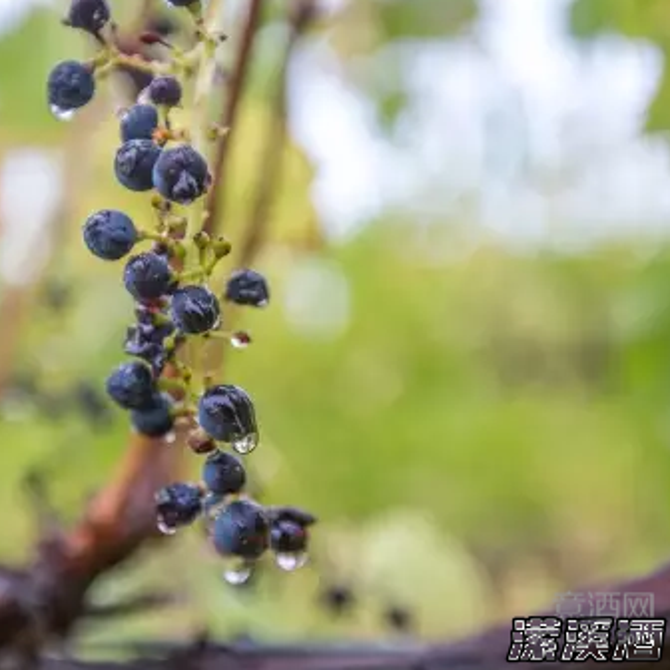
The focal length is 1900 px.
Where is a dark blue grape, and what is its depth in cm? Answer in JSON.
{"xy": [180, 174], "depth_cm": 44.4}
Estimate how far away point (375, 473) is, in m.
1.023
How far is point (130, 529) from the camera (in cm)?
59.1
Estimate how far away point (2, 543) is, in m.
1.012
